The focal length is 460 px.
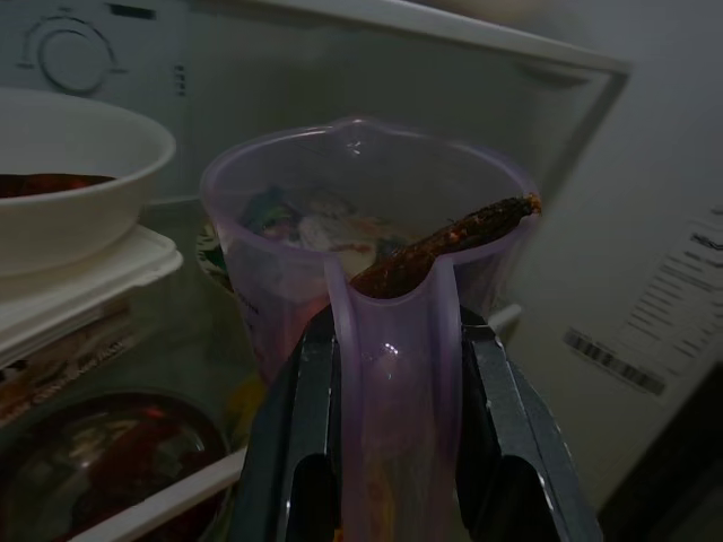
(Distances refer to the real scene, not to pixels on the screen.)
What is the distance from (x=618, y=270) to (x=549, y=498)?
321mm

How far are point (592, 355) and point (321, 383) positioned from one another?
35.0cm

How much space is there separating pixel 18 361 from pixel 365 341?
217 millimetres

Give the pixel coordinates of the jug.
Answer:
(362, 250)

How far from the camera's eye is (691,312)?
1.028 ft

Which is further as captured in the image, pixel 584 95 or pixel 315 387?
pixel 584 95

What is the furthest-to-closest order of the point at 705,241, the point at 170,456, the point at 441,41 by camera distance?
the point at 170,456
the point at 705,241
the point at 441,41

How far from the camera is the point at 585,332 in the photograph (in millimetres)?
363

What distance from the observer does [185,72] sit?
0.418 metres

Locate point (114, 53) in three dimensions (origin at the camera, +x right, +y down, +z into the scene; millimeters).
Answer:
(-205, -178, 373)

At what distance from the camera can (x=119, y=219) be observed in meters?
0.256

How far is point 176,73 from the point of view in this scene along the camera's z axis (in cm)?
41.3

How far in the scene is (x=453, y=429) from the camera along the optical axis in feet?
0.260

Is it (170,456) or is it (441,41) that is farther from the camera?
(170,456)

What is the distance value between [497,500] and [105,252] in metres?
0.258

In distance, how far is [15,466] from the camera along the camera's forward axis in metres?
0.340

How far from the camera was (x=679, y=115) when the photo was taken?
0.965 feet

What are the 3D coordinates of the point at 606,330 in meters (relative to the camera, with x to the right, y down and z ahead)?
(0.185, 0.046, 0.353)
